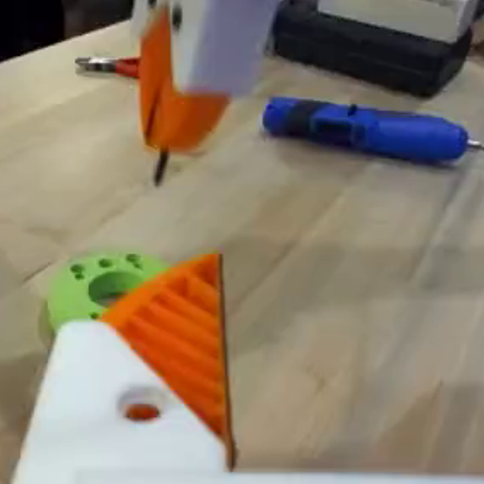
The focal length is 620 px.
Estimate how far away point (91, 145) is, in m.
0.602
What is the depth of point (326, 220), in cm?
52.9
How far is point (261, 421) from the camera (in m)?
0.354
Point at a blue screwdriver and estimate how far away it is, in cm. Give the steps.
Pixel: (413, 137)
Opposite edges: (372, 152), (377, 109)
Span in pixels = √((377 − 372)² + (152 − 109)²) = 43 px
True span ≈ 4.2 cm
Depth = focal length × true span ÷ span in pixels = 620 × 4.2 ÷ 43 = 60.6 cm
